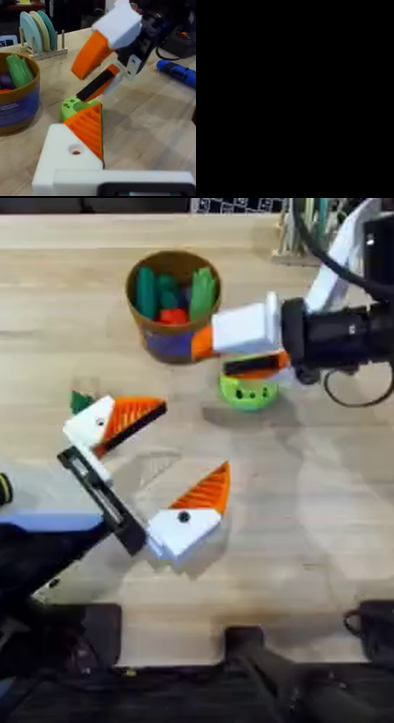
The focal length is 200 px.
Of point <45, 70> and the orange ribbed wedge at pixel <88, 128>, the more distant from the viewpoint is point <45, 70>.
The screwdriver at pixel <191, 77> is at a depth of 55.6 cm.
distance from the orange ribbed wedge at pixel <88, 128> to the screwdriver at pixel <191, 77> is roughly 50.9 cm
